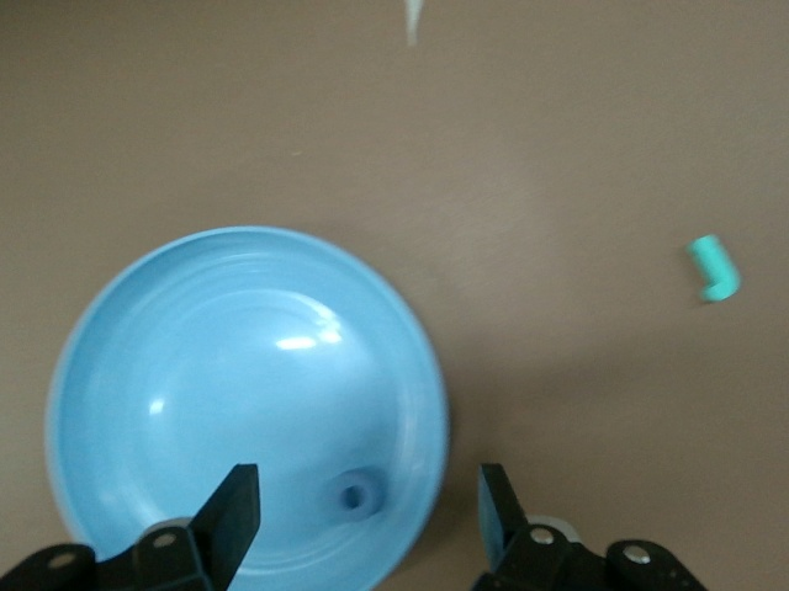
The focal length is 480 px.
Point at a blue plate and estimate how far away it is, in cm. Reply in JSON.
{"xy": [244, 345], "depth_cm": 25.5}
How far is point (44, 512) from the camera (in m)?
0.262
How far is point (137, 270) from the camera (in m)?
0.245
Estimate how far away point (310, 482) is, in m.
0.247
